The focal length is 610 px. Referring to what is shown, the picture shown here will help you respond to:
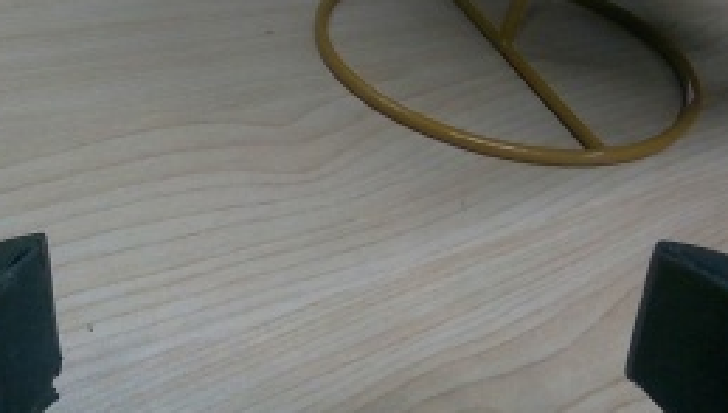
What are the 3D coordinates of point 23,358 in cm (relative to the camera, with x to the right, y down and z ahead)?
(-4.4, 2.0, 7.4)

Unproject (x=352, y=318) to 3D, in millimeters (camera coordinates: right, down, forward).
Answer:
(-3, 29, 158)

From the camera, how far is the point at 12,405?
71 mm

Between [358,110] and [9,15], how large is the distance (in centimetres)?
15.4

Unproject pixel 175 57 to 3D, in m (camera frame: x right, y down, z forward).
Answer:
(-0.075, -0.059, 0.239)

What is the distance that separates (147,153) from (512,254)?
118mm

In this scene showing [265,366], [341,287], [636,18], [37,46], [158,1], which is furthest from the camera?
[636,18]

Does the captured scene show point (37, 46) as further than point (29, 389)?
Yes

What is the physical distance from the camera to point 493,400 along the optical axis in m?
0.147

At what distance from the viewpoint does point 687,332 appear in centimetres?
8.6

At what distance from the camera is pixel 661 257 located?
90mm

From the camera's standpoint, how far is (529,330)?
0.165 meters

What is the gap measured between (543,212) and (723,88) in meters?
0.134

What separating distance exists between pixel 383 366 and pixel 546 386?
4.0cm

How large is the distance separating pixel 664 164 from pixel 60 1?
9.98 inches

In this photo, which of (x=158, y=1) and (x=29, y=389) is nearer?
(x=29, y=389)

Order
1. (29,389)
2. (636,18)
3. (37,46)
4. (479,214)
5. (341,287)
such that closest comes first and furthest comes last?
(29,389) → (341,287) → (479,214) → (37,46) → (636,18)

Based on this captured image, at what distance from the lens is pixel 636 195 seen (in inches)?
8.54

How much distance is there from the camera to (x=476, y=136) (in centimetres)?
22.1

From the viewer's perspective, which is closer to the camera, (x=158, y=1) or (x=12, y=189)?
(x=12, y=189)

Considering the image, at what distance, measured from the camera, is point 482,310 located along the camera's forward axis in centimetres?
16.8

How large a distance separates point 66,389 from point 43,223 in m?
0.056

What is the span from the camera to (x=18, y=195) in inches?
6.70
